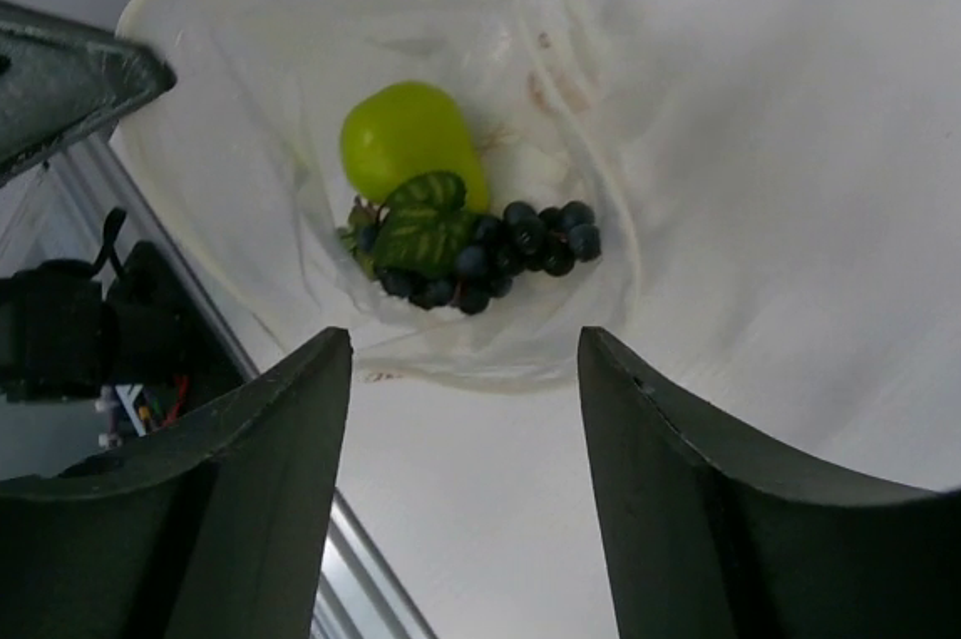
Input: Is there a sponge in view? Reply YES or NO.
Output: NO
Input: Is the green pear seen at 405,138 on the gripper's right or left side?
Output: Left
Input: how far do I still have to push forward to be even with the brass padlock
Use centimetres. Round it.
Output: No brass padlock in view, so I can't say.
